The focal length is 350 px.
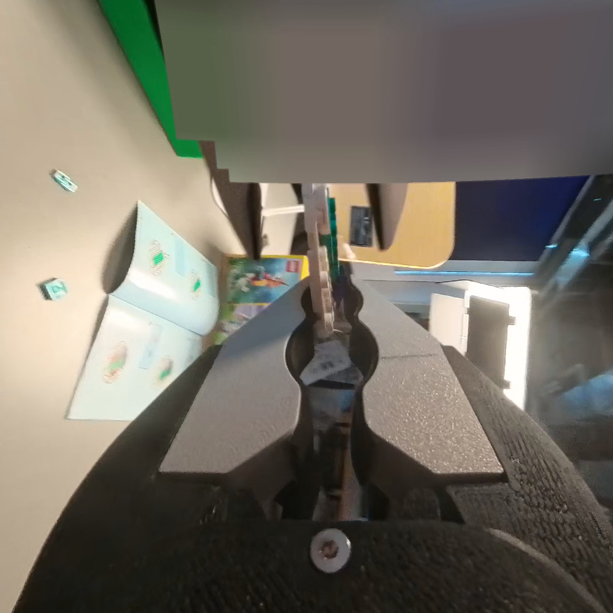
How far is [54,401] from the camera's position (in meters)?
0.335

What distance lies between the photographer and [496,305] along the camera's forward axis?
517 mm

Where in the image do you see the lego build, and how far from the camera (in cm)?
(320, 264), 10.3 cm

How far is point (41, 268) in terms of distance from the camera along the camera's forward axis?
0.321m

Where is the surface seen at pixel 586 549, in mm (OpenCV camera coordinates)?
(43, 37, 49)

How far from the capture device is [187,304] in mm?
477

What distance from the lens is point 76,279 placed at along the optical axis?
352 millimetres

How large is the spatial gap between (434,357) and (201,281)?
0.468 m

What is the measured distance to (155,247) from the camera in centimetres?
43.2

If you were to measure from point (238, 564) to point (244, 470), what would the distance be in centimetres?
1.8

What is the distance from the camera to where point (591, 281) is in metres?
3.428

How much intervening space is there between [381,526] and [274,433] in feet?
0.092

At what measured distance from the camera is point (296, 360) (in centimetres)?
10.0

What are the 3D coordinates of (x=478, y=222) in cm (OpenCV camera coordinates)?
(102.4, -49.1, 197.6)
